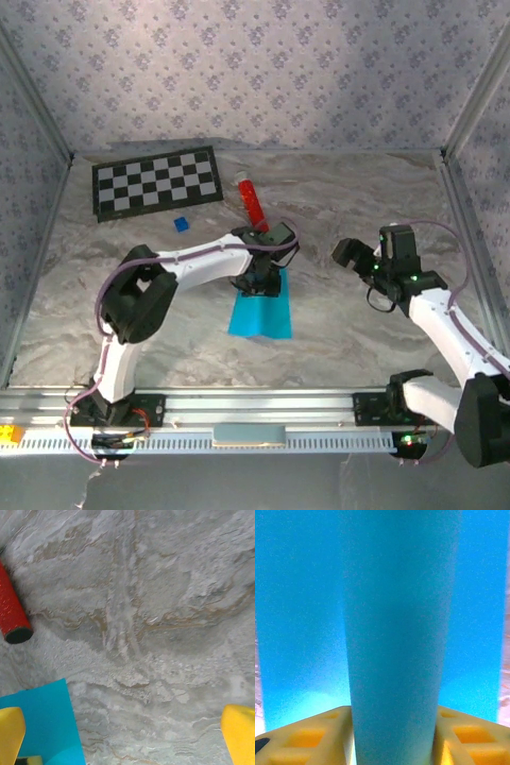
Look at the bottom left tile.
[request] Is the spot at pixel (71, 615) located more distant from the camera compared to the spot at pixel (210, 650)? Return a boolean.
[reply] true
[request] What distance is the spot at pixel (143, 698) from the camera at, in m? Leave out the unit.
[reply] 0.207
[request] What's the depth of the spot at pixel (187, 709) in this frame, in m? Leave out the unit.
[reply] 0.185
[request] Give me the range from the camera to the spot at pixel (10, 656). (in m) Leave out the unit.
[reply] 0.334
